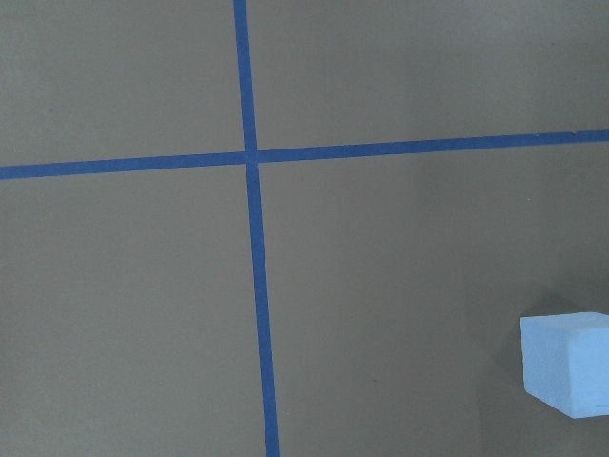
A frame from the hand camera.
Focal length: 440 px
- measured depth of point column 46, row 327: 33.1 centimeters.
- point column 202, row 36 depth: 34.7 centimeters.
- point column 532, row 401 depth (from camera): 36.0 centimeters.
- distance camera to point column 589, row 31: 37.3 centimeters.
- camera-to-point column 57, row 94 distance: 33.7 centimeters.
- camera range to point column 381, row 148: 35.6 centimeters.
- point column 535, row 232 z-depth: 36.3 centimeters.
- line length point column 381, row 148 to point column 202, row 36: 16.6 centimeters.
